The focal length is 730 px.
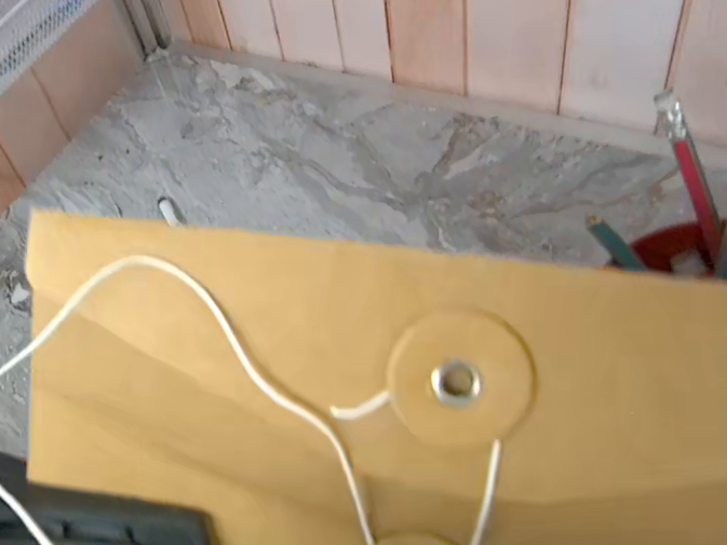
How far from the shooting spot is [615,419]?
141 millimetres

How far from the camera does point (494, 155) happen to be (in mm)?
591

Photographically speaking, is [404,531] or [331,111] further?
[331,111]

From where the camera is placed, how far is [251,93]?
2.275 ft

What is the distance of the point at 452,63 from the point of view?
2.145 feet

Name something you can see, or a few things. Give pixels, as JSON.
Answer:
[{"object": "white string", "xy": [21, 356]}]

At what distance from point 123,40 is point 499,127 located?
0.40 meters

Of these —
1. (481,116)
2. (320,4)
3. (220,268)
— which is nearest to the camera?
(220,268)

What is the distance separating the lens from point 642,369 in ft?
0.46

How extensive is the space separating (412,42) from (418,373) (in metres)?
0.56

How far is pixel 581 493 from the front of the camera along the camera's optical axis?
144 millimetres

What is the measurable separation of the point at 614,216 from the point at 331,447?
1.405 feet

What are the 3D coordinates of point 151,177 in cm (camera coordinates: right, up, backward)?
(-19.5, 8.3, -64.8)

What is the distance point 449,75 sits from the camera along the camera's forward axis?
662 mm

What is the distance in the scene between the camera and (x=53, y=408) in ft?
0.46

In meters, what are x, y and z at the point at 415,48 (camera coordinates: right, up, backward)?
(0.033, 0.175, -0.662)

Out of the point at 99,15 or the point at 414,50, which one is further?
the point at 99,15

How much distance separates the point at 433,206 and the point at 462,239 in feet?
0.12
